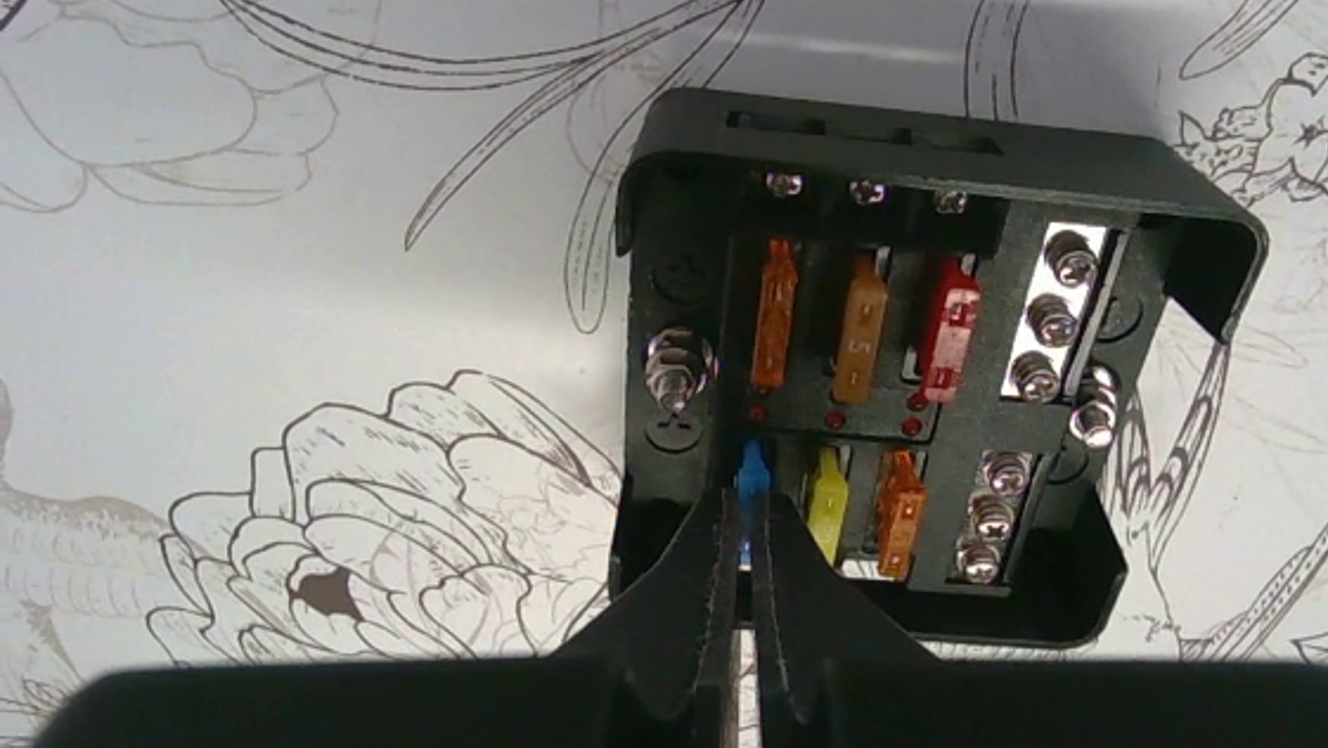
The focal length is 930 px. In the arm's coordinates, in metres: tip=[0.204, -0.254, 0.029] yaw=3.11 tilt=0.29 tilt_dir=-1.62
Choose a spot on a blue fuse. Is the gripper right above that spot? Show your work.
Blue fuse: pixel (753, 481)
Going straight down, the gripper lands at: (721, 463)
Gap right in the picture ≈ 0.006 m
Gap up in the picture ≈ 0.004 m
Picture right, in the arm's axes = (cos(yaw), sin(yaw)) = (cos(3.11), sin(3.11)) = (-1.000, 0.032)
Picture up, in the arm's axes = (-sin(yaw), cos(yaw)) = (-0.032, -1.000)
Move = gap right × picture right + gap up × picture up = 0.006 × (-1.000, 0.032) + 0.004 × (-0.032, -1.000) = (-0.006, -0.004) m
New position = tip + move = (0.204, -0.254) + (-0.006, -0.004) = (0.198, -0.258) m
Length of the move = √((-0.006)² + (-0.004)²) = 0.007 m
Lined up (within 0.02 m)? 0.007 < 0.02, so yes
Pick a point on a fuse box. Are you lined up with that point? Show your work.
Fuse box: pixel (895, 311)
Going straight down, the gripper lands at: (721, 463)
Gap right in the picture ≈ 0.028 m
Gap up in the picture ≈ 0.028 m
Picture right, in the arm's axes = (cos(yaw), sin(yaw)) = (cos(3.11), sin(3.11)) = (-1.000, 0.032)
Picture up, in the arm's axes = (-sin(yaw), cos(yaw)) = (-0.032, -1.000)
Move = gap right × picture right + gap up × picture up = 0.028 × (-1.000, 0.032) + 0.028 × (-0.032, -1.000) = (-0.029, -0.027) m
New position = tip + move = (0.204, -0.254) + (-0.029, -0.027) = (0.175, -0.281) m
Length of the move = √((-0.029)² + (-0.027)²) = 0.040 m
Lined up (within 0.02 m)? 0.040 ≥ 0.02, so no
